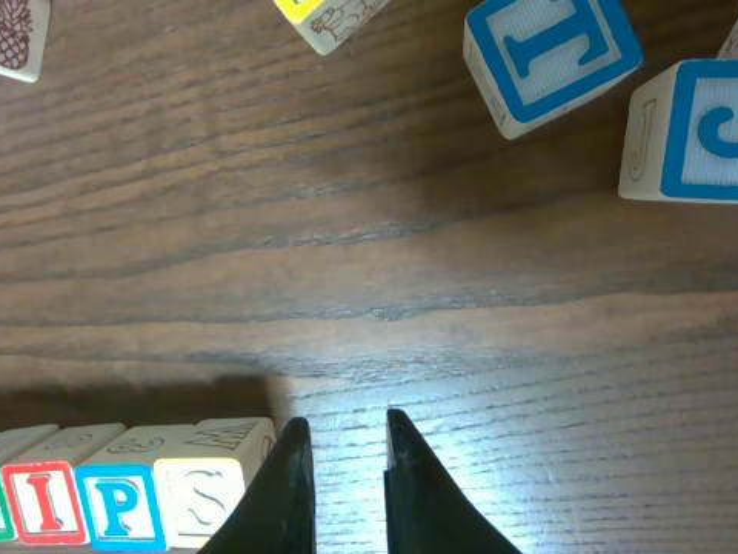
I need to know which is nearer the camera, the surface at [552, 37] or the surface at [612, 500]. Answer: The surface at [552, 37].
which is nearer, the surface at [445, 216] or the surface at [302, 471] Answer: The surface at [302, 471].
Estimate how far from the lens the surface at [214, 297] is. Roughly is fine. Answer: 17 centimetres.
What's the distance to the surface at [277, 343] from the camera position? Roughly is fine. Answer: 17 centimetres.
